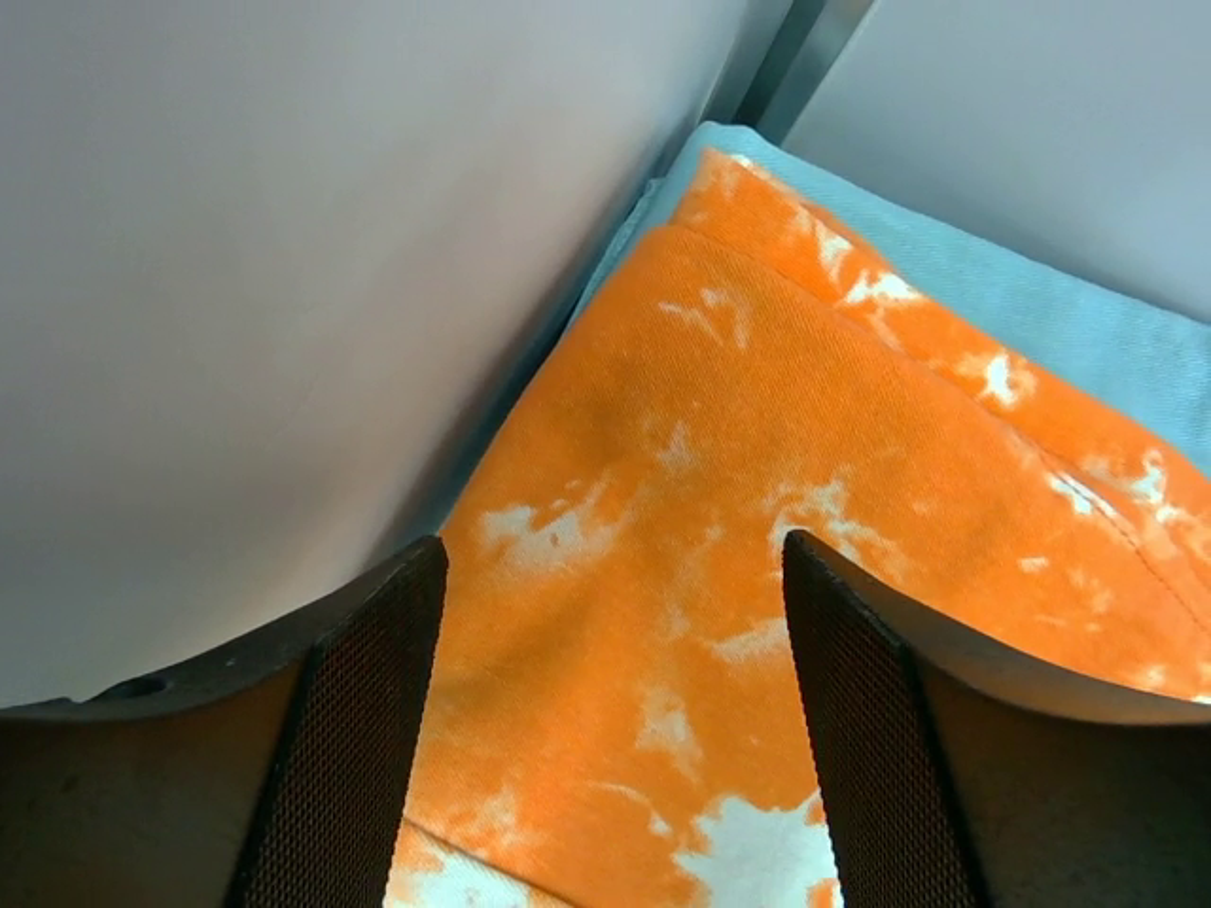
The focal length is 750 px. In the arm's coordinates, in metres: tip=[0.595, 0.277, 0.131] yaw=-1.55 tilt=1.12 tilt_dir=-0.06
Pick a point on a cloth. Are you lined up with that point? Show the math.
Cloth: at (1132, 354)
Where the gripper would land if lowered straight down: (582, 568)
Error right in the image ≈ 0.190 m
Error up in the image ≈ 0.075 m
Image right, in the arm's axes = (cos(yaw), sin(yaw)) = (cos(-1.55), sin(-1.55)) = (0.021, -1.000)
Image up, in the arm's axes = (-sin(yaw), cos(yaw)) = (1.000, 0.021)
Move = error right * image right + error up * image up = 0.190 * (0.021, -1.000) + 0.075 * (1.000, 0.021) = (0.079, -0.188) m
New position = tip + move = (0.595, 0.277) + (0.079, -0.188) = (0.674, 0.089) m
Length of the move = sqrt(0.079^2 + (-0.188)^2) = 0.204 m
Lined up (within 0.02 m)? 0.204 >= 0.02, so no
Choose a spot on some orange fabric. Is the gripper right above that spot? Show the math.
Orange fabric: at (754, 386)
Where the gripper would land if lowered straight down: (582, 568)
Error right in the image ≈ 0.040 m
Error up in the image ≈ 0.043 m
Image right, in the arm's axes = (cos(yaw), sin(yaw)) = (cos(-1.55), sin(-1.55)) = (0.021, -1.000)
Image up, in the arm's axes = (-sin(yaw), cos(yaw)) = (1.000, 0.021)
Move = error right * image right + error up * image up = 0.040 * (0.021, -1.000) + 0.043 * (1.000, 0.021) = (0.044, -0.039) m
New position = tip + move = (0.595, 0.277) + (0.044, -0.039) = (0.639, 0.238) m
Length of the move = sqrt(0.044^2 + (-0.039)^2) = 0.059 m
Lined up (within 0.02 m)? 0.059 >= 0.02, so no
